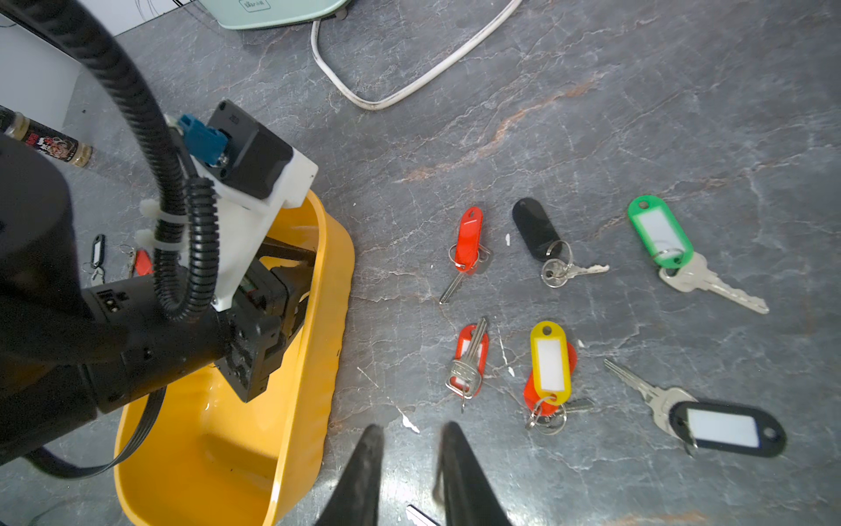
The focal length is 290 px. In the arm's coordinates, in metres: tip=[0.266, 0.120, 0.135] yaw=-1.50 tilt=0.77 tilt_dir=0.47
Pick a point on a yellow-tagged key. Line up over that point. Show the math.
Yellow-tagged key: pixel (550, 355)
Going straight down, the gripper lands at: (475, 378)
Gap right in the image ~ 0.049 m
Gap up in the image ~ 0.017 m
Image right, in the arm's axes = (cos(yaw), sin(yaw)) = (cos(-1.50), sin(-1.50)) = (0.071, -0.997)
Image up, in the arm's axes = (-sin(yaw), cos(yaw)) = (0.997, 0.071)
Move = gap right * image right + gap up * image up = 0.049 * (0.071, -0.997) + 0.017 * (0.997, 0.071) = (0.020, -0.048) m
Goal = tip + move = (0.266, 0.120) + (0.020, -0.048) = (0.286, 0.072) m
Length of the move = sqrt(0.020**2 + (-0.048)**2) = 0.052 m
Lined up before the move (within 0.02 m)? 0.052 >= 0.02, so no
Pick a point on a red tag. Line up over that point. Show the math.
Red tag: pixel (465, 258)
Going straight down, the gripper lands at: (475, 378)
Gap right in the image ~ -0.003 m
Gap up in the image ~ 0.080 m
Image right, in the arm's axes = (cos(yaw), sin(yaw)) = (cos(-1.50), sin(-1.50)) = (0.071, -0.997)
Image up, in the arm's axes = (-sin(yaw), cos(yaw)) = (0.997, 0.071)
Move = gap right * image right + gap up * image up = -0.003 * (0.071, -0.997) + 0.080 * (0.997, 0.071) = (0.080, 0.009) m
Goal = tip + move = (0.266, 0.120) + (0.080, 0.009) = (0.346, 0.129) m
Length of the move = sqrt(0.080**2 + 0.009**2) = 0.081 m
Lined up before the move (within 0.02 m)? 0.081 >= 0.02, so no
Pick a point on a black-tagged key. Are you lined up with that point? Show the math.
Black-tagged key: pixel (722, 426)
Going straight down, the gripper lands at: (475, 378)
Gap right in the image ~ 0.134 m
Gap up in the image ~ -0.017 m
Image right, in the arm's axes = (cos(yaw), sin(yaw)) = (cos(-1.50), sin(-1.50)) = (0.071, -0.997)
Image up, in the arm's axes = (-sin(yaw), cos(yaw)) = (0.997, 0.071)
Move = gap right * image right + gap up * image up = 0.134 * (0.071, -0.997) + (-0.017) * (0.997, 0.071) = (-0.007, -0.135) m
Goal = tip + move = (0.266, 0.120) + (-0.007, -0.135) = (0.259, -0.015) m
Length of the move = sqrt((-0.007)**2 + (-0.135)**2) = 0.135 m
Lined up (within 0.02 m)? 0.135 >= 0.02, so no
